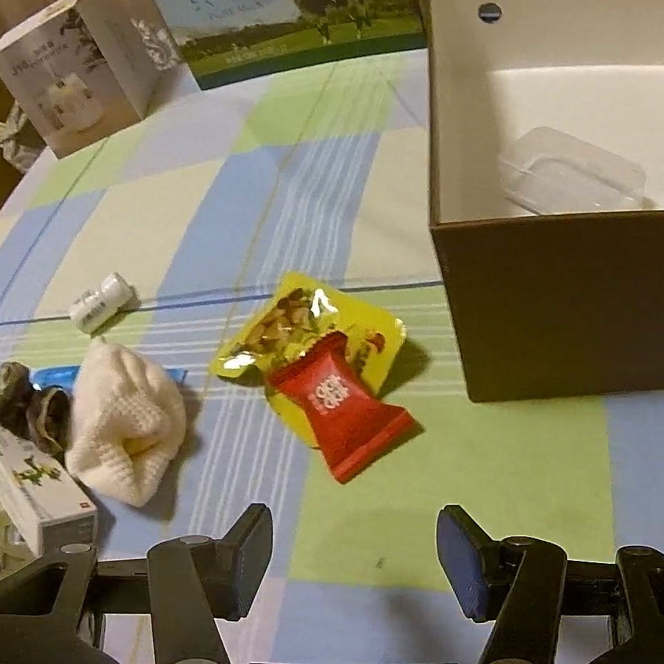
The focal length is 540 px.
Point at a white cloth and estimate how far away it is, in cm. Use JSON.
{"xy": [127, 417], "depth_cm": 26.2}
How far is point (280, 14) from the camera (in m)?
0.46
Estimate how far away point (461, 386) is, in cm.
27.2
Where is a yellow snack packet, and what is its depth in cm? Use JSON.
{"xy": [303, 307], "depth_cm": 30.9}
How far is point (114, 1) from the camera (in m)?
0.49
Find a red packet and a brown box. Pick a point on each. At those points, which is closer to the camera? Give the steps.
Red packet: at (355, 427), depth ~ 25.7 cm
Brown box: at (612, 50), depth ~ 37.1 cm
Comparison: 25.7 < 37.1
Closer to the camera: red packet
